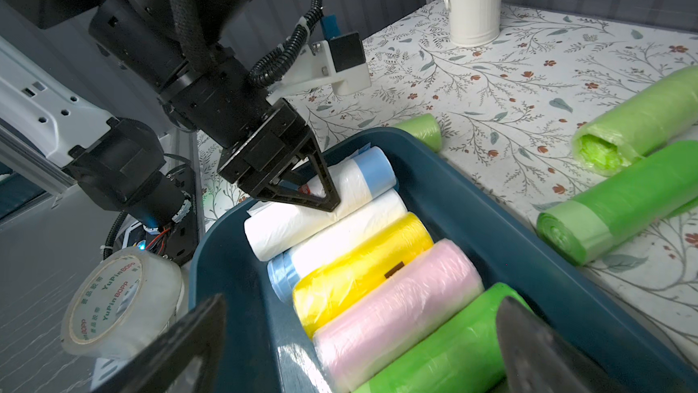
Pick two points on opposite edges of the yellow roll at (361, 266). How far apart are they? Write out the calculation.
Real size ≈ 12.5 cm
Edge pixels: (298, 315), (420, 222)
Apparent size = √((420 - 298)² + (315 - 222)²) = 153 px
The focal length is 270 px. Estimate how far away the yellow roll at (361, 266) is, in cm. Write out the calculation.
Depth = focal length · real size / apparent size = 270 · 12.5 / 153 = 22.1 cm
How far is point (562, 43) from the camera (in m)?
0.442
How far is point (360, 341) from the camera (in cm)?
18.9
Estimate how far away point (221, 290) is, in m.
0.260
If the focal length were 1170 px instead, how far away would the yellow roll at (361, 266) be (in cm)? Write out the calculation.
Depth = focal length · real size / apparent size = 1170 · 12.5 / 153 = 95.6 cm
